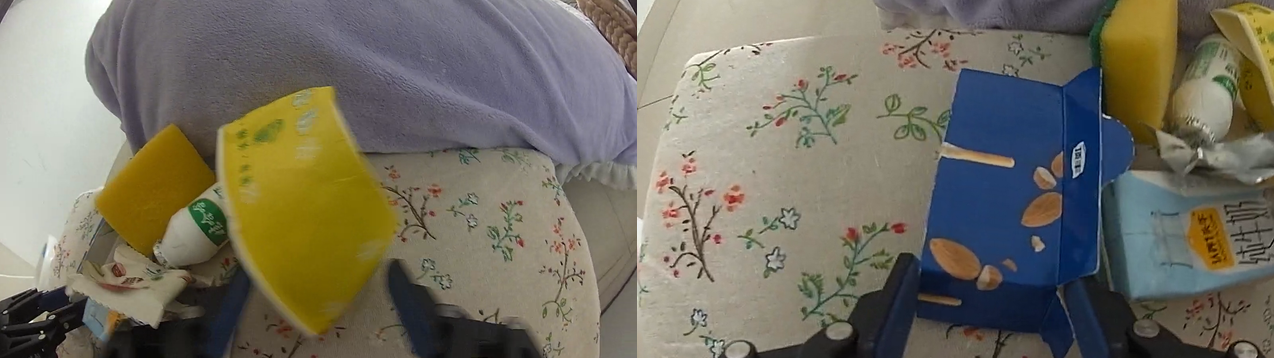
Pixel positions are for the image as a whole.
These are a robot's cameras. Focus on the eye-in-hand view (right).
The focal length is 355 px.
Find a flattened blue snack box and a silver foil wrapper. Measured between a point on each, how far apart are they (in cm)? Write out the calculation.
Flattened blue snack box: pixel (1017, 181), depth ≈ 12.4 cm
Silver foil wrapper: pixel (1230, 152), depth ≈ 10.8 cm
Difference in the image plane ≈ 7.9 cm
Depth difference = 12.4 - 10.8 = 1.6 cm
Distance = √(difference in the image plane² + depth difference²) = √(7.9² + 1.6²) = 8.1 cm
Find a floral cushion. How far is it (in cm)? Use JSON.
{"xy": [776, 157], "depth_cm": 13.2}
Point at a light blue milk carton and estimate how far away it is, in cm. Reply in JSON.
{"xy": [1195, 238], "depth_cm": 11.9}
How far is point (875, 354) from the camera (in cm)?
7.0
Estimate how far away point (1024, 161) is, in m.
0.127
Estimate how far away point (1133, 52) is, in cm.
12.4
